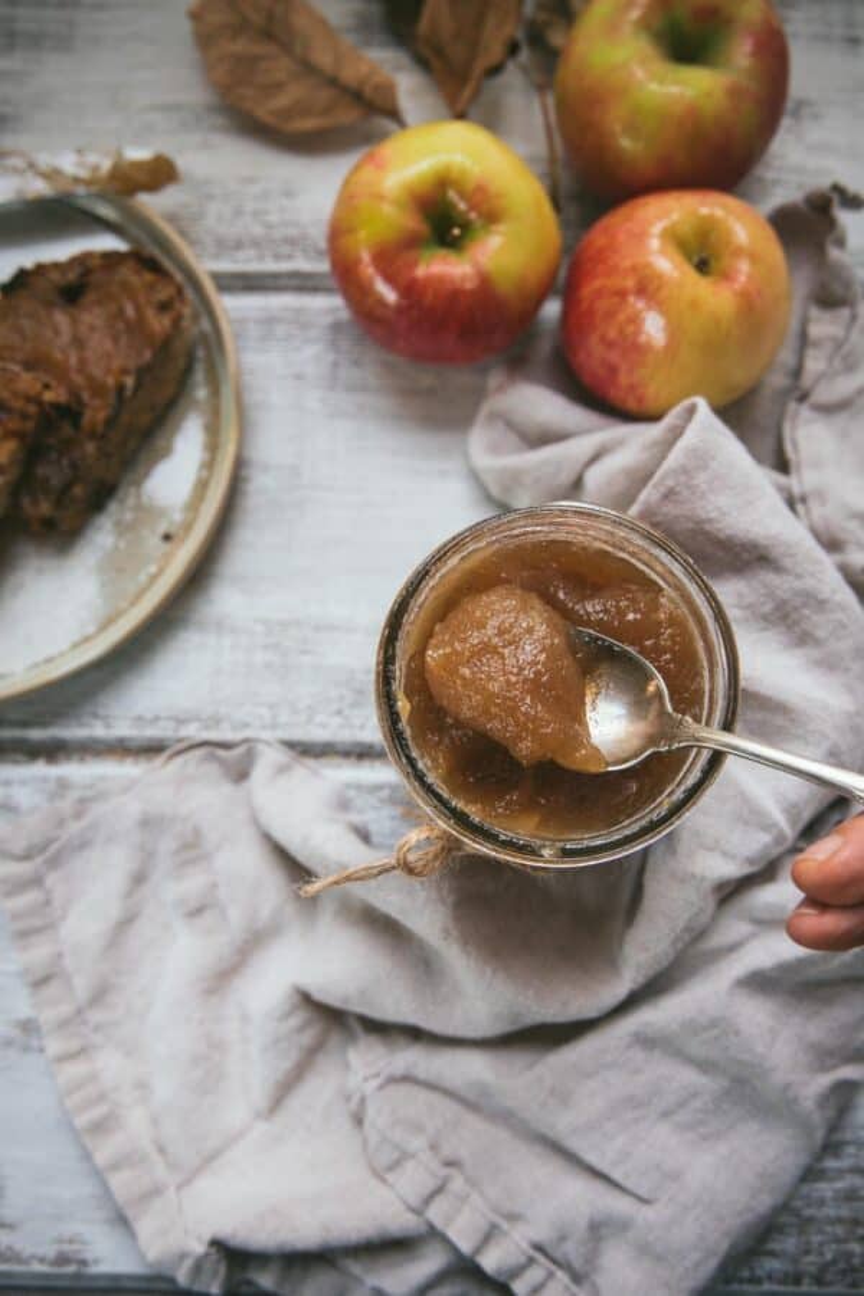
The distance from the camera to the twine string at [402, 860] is 0.45 m.
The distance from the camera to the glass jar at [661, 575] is 0.45 m.
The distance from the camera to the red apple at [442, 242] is 0.52 m.
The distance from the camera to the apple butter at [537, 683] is 0.42 m.
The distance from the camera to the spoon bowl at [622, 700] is 0.43 m.
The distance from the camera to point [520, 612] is 0.42 m.
